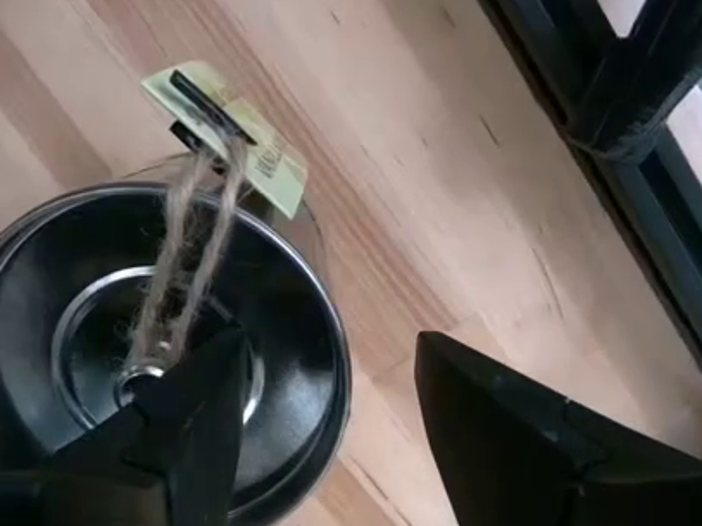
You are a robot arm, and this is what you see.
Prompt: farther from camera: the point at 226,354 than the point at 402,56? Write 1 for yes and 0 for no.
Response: 0

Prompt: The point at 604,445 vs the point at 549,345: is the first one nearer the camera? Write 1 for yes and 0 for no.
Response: 1

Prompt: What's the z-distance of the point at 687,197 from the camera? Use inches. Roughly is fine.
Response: 7 in

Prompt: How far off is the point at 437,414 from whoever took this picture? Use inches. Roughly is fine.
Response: 4 in

